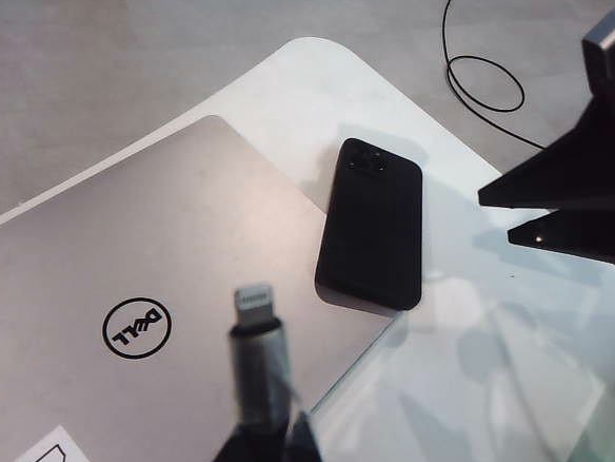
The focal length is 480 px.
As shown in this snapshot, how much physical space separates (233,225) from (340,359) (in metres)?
0.12

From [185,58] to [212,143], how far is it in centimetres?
114.9

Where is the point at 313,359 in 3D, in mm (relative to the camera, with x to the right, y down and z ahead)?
(4, 86, 318)

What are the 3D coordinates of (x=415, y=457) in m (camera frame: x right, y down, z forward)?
(0.072, 0.151, 0.316)

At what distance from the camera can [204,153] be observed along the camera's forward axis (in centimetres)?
38.7

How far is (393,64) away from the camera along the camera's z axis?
162.1cm

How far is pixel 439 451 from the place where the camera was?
322 millimetres

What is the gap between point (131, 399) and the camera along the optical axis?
282 mm

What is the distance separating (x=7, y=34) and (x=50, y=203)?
1280 mm

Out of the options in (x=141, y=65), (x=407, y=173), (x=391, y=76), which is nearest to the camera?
(x=407, y=173)

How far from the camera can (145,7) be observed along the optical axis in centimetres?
149.5

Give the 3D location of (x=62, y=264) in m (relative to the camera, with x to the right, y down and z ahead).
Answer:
(-0.158, 0.022, 0.315)

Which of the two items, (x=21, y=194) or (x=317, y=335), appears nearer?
(x=317, y=335)

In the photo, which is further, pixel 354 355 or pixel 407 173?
pixel 407 173

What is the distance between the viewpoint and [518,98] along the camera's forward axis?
1.65m

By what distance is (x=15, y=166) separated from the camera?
3.685 feet

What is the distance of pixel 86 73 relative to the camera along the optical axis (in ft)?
4.30

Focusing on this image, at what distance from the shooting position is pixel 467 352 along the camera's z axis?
1.197ft

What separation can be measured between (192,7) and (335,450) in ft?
5.07

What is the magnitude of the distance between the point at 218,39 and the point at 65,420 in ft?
4.64

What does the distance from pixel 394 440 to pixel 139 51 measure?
137.0 cm

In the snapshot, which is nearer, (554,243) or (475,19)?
(554,243)

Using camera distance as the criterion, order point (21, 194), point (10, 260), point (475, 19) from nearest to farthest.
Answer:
point (10, 260) → point (21, 194) → point (475, 19)
